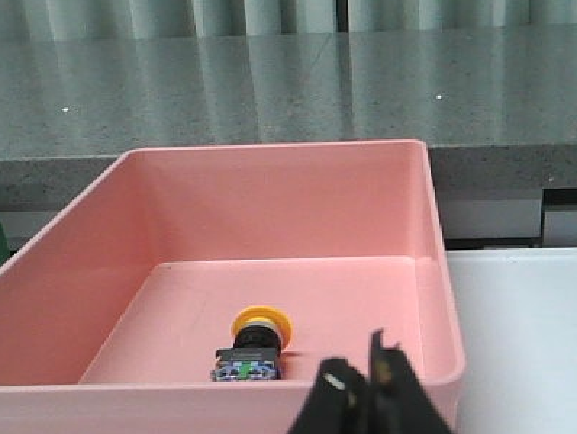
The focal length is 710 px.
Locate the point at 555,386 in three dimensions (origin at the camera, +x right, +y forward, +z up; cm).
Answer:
(16.3, 42.4, -10.3)

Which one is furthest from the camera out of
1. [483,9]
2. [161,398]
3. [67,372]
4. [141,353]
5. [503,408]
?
[483,9]

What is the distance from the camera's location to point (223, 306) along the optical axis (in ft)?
1.776

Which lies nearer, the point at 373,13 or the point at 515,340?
the point at 515,340

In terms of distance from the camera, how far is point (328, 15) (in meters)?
1.159

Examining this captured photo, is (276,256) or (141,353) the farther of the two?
(276,256)

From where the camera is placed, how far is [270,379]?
0.407 meters

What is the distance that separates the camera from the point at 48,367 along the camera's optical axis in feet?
1.425

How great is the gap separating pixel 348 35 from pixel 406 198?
0.585 metres

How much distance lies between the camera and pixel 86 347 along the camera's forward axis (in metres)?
0.483

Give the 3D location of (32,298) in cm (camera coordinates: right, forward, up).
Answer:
(-14.5, 42.4, -4.6)

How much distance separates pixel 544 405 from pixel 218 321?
234 mm

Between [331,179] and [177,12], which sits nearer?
[331,179]

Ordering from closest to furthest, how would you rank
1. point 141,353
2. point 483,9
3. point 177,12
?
point 141,353 < point 483,9 < point 177,12

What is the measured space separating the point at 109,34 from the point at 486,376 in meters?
1.012

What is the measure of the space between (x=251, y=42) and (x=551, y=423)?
807 mm

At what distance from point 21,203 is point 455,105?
403mm

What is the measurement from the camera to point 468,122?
629 mm

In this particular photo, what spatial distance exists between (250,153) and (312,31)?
66.1 cm

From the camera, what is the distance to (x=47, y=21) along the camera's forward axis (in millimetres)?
1237

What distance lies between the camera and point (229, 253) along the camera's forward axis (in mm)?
606

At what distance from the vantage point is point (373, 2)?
45.02 inches

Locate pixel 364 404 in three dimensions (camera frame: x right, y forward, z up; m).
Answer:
(0.010, 0.094, -0.025)
